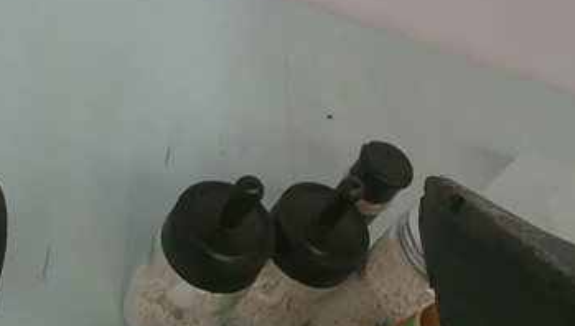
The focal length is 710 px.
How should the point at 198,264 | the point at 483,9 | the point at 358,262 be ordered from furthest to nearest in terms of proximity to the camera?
the point at 483,9 → the point at 358,262 → the point at 198,264

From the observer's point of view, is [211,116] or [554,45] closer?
[211,116]

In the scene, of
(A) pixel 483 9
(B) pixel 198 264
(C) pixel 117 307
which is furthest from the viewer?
(A) pixel 483 9

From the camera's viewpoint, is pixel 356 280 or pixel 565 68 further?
pixel 565 68

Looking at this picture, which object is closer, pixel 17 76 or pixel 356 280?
pixel 356 280

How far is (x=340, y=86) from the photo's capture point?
713 mm

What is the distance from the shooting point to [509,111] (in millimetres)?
817

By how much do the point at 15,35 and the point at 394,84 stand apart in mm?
388

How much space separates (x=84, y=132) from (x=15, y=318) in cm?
16.3

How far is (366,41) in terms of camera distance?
78.5 centimetres

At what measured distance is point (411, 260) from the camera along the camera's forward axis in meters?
0.403

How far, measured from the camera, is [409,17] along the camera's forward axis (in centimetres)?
80.5

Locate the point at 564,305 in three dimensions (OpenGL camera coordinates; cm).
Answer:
(3.4, -1.8, -9.4)

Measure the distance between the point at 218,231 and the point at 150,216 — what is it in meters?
0.139

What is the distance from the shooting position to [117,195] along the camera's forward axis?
0.514 m

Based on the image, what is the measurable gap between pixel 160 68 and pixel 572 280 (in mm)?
553

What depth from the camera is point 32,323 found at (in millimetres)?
428

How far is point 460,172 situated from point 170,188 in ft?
1.005

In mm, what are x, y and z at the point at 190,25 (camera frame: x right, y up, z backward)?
(-95, 133, -672)

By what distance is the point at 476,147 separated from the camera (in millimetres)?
747

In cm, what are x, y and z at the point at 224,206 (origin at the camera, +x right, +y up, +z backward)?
(-3.5, -2.3, -38.5)

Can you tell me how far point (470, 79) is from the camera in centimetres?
82.6

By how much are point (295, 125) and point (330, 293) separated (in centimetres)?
22.2
